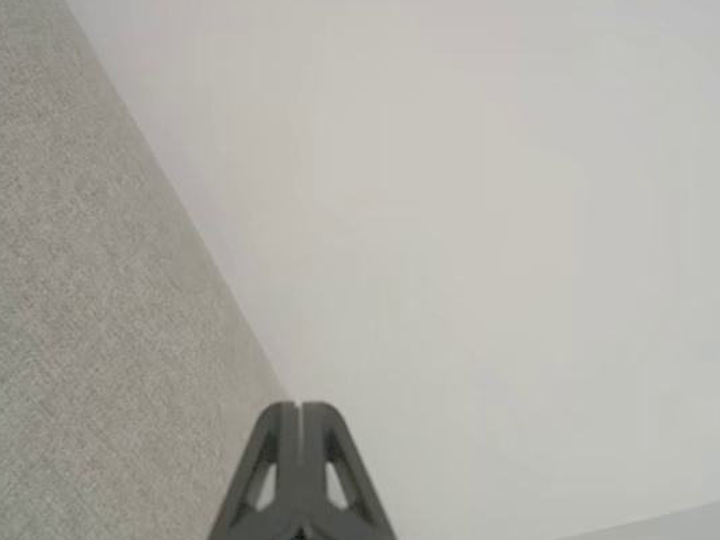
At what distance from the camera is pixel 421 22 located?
1.781ft

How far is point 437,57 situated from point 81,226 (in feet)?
1.170

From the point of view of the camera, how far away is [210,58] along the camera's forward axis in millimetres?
552

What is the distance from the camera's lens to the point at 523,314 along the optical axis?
2.193 ft

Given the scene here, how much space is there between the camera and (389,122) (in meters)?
0.580

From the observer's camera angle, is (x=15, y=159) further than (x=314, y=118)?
No

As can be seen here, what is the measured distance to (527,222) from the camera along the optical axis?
0.621 meters

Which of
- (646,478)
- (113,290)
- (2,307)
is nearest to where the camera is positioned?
(2,307)

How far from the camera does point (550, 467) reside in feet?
2.524

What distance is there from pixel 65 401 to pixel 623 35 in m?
0.498

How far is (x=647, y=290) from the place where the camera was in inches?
25.67

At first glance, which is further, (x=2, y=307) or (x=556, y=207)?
(x=556, y=207)

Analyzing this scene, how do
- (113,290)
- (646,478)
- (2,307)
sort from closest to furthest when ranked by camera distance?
(2,307)
(113,290)
(646,478)

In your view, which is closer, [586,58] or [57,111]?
[57,111]

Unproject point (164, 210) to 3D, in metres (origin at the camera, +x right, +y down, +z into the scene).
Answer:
(-0.119, -0.037, 0.399)

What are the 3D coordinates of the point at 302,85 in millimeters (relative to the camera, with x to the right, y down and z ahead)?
(-48, -155, 565)

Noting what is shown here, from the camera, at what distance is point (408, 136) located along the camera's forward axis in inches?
23.05

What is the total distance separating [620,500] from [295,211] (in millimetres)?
523

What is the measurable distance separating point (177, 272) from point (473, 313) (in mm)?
369

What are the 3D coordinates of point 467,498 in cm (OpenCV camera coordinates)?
(13.1, 27.7, 79.6)

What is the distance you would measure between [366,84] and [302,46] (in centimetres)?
6.1

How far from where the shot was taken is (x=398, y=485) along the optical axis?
0.783 metres

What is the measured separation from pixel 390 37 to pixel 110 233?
0.323m
